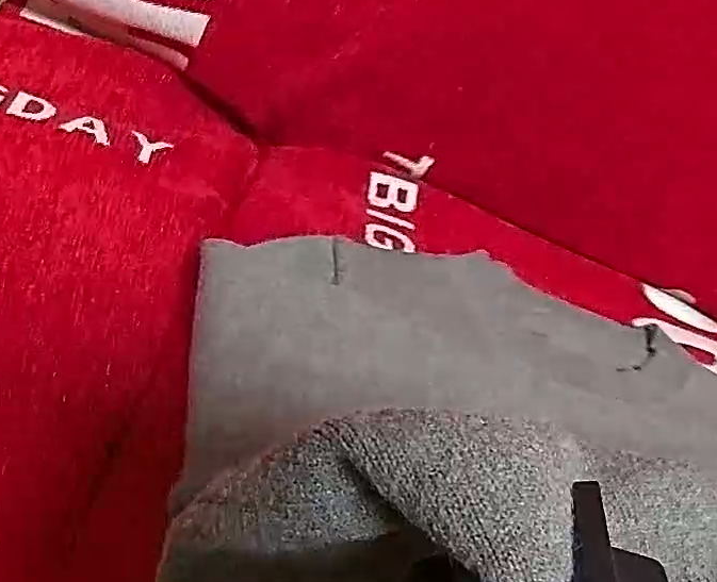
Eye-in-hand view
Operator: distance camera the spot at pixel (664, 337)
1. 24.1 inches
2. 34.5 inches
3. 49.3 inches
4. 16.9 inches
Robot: 4
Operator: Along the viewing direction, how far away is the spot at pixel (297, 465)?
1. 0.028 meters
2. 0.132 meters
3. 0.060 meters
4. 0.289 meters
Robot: 2
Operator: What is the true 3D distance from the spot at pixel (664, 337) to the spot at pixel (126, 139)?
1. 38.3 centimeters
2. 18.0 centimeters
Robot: 1
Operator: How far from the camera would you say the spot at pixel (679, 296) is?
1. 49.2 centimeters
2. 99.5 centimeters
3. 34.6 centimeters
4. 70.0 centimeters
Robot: 1
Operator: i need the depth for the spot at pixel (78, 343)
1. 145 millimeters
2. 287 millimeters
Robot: 2
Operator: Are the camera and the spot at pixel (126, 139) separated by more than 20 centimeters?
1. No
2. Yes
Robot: 2
